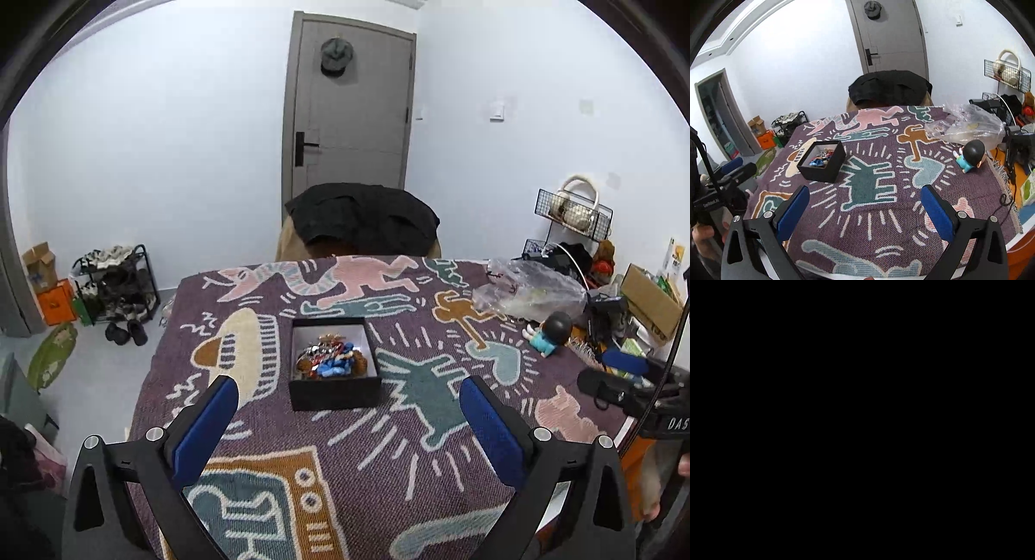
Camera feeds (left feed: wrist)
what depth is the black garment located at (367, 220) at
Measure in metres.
0.789
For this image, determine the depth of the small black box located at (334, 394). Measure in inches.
11.2
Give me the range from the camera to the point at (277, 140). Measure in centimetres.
140.5
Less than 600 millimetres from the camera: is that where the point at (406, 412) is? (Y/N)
Y
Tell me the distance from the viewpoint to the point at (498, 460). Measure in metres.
0.070
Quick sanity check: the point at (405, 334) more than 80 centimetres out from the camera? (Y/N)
N
